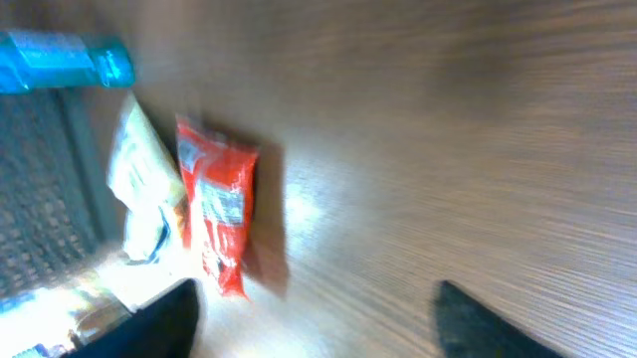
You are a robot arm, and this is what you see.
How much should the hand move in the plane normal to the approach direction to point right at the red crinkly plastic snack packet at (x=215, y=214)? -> Left by 8.1 centimetres and down by 6.3 centimetres.
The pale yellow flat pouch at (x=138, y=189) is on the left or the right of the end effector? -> Left.
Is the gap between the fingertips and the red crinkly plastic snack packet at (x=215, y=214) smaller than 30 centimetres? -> Yes.
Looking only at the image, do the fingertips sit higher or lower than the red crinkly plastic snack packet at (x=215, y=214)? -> Lower.
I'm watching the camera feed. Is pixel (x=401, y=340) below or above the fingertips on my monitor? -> Below.
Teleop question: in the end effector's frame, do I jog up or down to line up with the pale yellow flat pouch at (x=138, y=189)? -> Down.
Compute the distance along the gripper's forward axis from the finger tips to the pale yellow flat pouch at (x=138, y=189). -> 25.5 centimetres.
